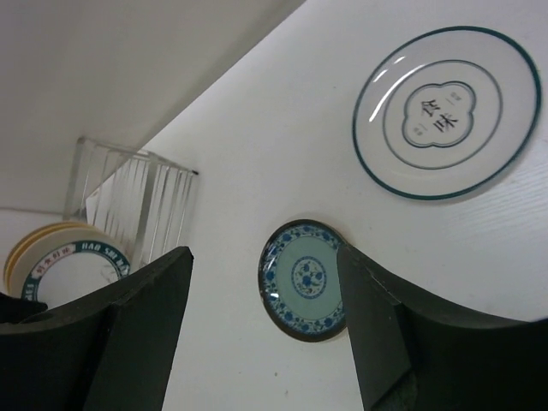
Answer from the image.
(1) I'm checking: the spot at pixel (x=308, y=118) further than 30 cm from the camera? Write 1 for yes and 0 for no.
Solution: 1
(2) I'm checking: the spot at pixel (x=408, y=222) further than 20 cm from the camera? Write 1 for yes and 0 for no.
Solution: 1
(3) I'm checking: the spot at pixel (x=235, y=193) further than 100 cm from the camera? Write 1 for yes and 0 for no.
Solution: 0
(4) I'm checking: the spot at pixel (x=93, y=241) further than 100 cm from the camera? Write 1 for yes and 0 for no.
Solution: 0
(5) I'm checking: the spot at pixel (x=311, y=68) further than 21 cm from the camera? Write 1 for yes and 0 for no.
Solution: 1
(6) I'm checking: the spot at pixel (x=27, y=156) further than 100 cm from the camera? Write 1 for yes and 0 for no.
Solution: 0
